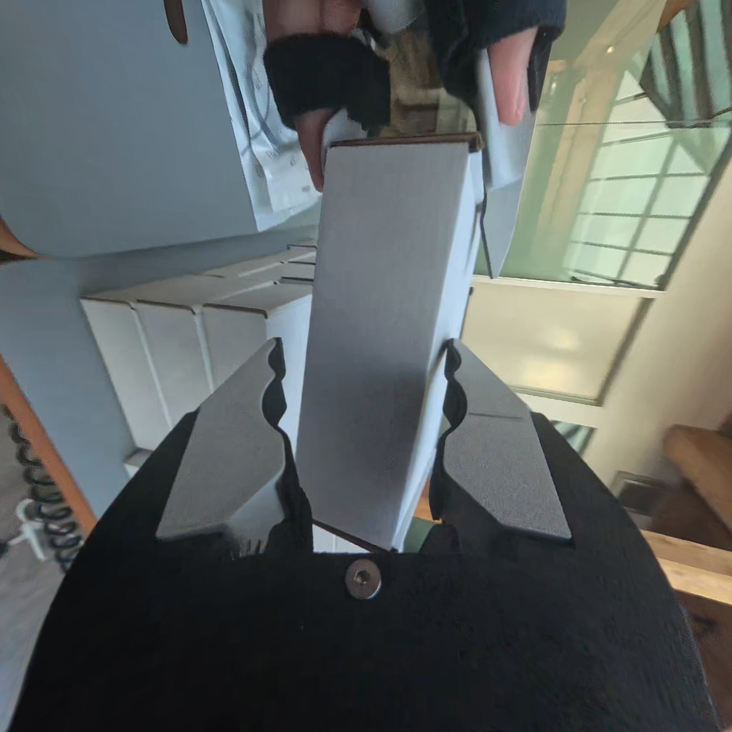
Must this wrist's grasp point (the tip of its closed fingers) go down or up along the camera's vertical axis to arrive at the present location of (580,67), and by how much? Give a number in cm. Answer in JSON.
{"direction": "up", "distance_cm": 174.7}

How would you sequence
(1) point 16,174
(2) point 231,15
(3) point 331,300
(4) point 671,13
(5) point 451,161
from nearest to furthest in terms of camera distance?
(5) point 451,161
(3) point 331,300
(1) point 16,174
(2) point 231,15
(4) point 671,13

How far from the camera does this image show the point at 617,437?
264.2cm

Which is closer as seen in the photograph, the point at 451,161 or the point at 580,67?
the point at 451,161

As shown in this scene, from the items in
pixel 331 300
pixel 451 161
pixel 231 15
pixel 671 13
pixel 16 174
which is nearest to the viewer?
pixel 451 161

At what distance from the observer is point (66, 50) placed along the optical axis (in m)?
0.189

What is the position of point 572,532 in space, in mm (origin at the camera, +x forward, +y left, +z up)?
(60, -41, -33)

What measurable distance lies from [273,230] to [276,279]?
187 mm

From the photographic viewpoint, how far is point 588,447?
2760mm

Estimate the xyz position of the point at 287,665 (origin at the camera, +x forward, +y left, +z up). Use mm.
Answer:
(41, 11, -40)

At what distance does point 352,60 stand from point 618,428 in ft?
10.998

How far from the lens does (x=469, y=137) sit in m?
0.103

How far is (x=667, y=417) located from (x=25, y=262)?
3.509 m

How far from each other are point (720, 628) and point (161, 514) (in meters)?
4.042

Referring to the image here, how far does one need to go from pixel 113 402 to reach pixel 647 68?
291.4 centimetres

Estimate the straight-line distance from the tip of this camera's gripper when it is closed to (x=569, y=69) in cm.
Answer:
270.5

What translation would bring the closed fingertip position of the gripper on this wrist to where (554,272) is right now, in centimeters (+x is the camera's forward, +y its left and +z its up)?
(214.7, -141.0, 68.5)

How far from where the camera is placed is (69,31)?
0.620 feet

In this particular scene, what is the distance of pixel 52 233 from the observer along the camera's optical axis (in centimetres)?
19.7

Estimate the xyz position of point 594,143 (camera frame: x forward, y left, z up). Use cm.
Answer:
(193.5, -144.2, 140.2)

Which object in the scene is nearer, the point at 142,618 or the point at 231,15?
the point at 142,618

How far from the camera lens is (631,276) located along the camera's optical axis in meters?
2.188

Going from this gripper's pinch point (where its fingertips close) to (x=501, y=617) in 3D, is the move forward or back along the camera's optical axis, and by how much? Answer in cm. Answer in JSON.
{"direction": "back", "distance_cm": 10.7}

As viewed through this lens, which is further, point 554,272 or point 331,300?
point 554,272

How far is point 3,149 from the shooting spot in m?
0.171

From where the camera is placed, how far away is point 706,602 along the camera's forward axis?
94.41 inches

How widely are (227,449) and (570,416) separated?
3.193 m
